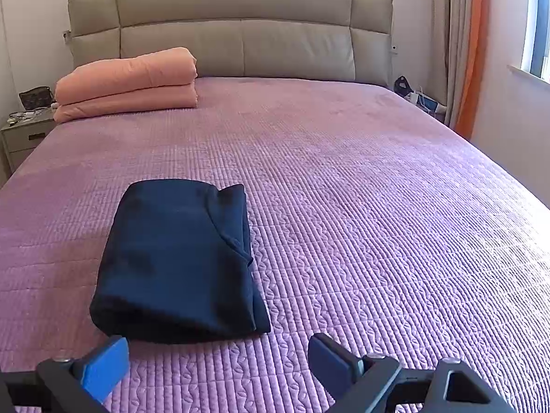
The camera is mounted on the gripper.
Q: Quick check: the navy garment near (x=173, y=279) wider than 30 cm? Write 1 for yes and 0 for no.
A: 0
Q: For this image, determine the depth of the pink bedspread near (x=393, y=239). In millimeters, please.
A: 617
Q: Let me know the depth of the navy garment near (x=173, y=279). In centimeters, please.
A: 45.8
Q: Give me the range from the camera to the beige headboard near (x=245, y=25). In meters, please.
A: 1.507
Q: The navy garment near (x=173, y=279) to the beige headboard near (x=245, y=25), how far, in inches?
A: 63.4
